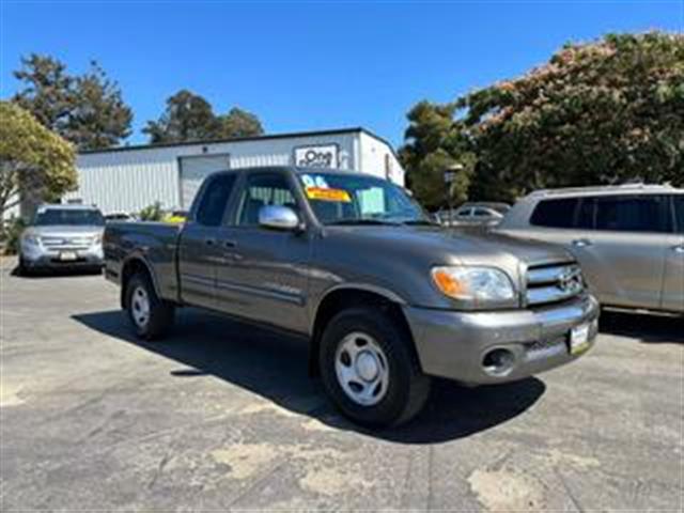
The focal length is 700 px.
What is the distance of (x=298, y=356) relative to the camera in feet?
22.8

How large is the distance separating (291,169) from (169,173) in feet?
89.4

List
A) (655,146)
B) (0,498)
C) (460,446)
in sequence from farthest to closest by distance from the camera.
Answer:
1. (655,146)
2. (460,446)
3. (0,498)

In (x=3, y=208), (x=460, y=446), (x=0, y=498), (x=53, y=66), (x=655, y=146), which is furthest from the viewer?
(x=53, y=66)

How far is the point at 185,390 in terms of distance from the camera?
19.0ft

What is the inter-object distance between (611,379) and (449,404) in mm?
1709

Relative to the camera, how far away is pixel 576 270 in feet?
17.0

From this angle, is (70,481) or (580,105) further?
(580,105)

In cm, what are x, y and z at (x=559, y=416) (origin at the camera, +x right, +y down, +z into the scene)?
(158, 116, 511)

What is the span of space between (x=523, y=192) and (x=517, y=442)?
15613 millimetres

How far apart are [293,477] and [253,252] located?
227 centimetres

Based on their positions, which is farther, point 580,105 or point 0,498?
point 580,105

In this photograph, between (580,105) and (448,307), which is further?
(580,105)

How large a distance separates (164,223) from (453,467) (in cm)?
452

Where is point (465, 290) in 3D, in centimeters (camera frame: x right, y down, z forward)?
(77, 21, 438)

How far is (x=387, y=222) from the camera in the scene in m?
5.69

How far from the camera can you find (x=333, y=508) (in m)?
3.67

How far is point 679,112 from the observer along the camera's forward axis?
13.0 metres

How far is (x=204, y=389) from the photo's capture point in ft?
19.1

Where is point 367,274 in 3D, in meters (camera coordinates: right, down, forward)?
(0.17, 0.12, 4.77)

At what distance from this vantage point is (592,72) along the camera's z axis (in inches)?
567

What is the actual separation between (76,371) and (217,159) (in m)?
25.2

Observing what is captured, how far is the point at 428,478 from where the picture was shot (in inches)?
158
